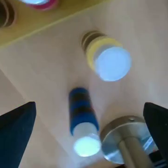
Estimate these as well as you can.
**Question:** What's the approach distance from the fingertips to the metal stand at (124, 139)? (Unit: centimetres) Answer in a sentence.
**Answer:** In the pointing direction, the distance still to close between the jaws and the metal stand at (124, 139) is 11.0 centimeters.

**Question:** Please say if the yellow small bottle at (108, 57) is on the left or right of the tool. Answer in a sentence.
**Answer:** From the hand's current position, the yellow small bottle at (108, 57) is to the right.

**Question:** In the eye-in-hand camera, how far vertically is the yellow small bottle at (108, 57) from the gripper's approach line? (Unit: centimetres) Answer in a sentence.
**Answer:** In the gripper frame, the vertical correction needed to align with the yellow small bottle at (108, 57) is 3.4 centimeters up.

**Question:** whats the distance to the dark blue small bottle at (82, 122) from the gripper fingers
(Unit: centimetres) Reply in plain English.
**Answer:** Distance from the fingertips to the dark blue small bottle at (82, 122): 5.9 centimeters.

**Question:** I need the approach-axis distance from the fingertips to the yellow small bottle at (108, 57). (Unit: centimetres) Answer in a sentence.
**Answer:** The approach-axis offset between the TCP and the yellow small bottle at (108, 57) is 1.6 centimeters.

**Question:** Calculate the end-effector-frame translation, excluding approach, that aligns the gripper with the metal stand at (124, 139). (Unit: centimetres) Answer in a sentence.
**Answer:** The sideways and vertical offset from the gripper's axis to the metal stand at (124, 139) is 7.0 centimeters right and 12.4 centimeters down.

